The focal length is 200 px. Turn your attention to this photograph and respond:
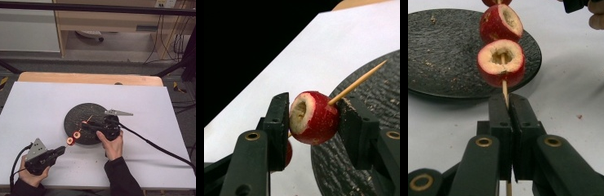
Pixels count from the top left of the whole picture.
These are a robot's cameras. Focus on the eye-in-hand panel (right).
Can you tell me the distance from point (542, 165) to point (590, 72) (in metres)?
0.255

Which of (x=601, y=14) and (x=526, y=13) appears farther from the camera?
(x=526, y=13)

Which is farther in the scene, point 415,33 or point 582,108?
point 415,33

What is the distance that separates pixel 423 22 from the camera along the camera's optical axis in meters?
0.279

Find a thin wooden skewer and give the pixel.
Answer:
(505, 88)

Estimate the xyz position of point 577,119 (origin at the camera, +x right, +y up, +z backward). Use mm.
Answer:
(76, -23, -217)

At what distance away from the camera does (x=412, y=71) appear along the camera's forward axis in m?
0.202

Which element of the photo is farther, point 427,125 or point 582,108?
point 582,108

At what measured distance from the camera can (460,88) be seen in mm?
196

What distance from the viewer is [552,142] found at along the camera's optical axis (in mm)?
74

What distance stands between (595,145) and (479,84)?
0.128 m

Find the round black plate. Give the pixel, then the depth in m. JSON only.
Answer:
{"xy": [430, 48], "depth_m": 0.246}

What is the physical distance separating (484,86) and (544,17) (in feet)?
0.907

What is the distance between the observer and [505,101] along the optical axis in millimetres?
106

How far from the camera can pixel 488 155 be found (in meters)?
0.064

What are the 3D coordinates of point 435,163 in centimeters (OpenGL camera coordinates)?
(-5.6, -5.2, -15.2)

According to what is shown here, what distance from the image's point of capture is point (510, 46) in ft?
0.413

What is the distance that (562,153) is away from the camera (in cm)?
6.6

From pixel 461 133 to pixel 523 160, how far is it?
0.109m
